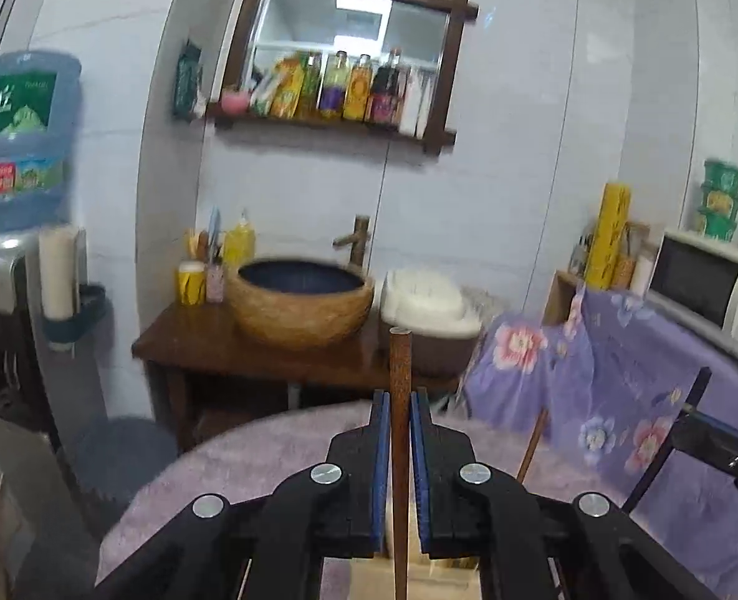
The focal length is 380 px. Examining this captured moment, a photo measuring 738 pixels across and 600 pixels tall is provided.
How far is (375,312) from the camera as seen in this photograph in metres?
1.16

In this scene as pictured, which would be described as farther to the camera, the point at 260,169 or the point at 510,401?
the point at 260,169

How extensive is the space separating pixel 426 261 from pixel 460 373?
1.592 feet

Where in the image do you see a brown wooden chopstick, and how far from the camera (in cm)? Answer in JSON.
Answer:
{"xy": [400, 376], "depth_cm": 12.0}

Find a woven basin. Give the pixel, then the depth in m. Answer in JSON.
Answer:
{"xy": [299, 302], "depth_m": 0.816}

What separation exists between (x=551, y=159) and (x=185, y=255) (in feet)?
4.14

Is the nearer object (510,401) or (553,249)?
(510,401)

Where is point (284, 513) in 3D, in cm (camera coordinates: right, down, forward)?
(-1.8, 4.4, 6.9)

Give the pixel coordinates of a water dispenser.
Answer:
(20, 152)

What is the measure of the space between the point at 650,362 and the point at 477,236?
0.70 meters

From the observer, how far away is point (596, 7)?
95.1 centimetres

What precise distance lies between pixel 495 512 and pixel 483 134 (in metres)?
1.26

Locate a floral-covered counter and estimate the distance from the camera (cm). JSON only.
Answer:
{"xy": [618, 383], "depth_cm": 88.7}

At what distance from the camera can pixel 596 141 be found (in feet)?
3.77

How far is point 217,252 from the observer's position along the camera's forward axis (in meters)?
1.13

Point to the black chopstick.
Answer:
(649,476)

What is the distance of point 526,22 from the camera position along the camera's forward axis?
38.86 inches

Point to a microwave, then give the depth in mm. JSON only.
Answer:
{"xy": [711, 283], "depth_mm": 685}

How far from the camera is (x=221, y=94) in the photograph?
0.96 m

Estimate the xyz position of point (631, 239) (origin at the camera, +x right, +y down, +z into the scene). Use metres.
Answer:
(0.865, -0.206, 1.040)

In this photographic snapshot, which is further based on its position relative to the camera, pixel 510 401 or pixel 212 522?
pixel 510 401

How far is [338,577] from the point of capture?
0.36m

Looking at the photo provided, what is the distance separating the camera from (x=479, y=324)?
84.5cm
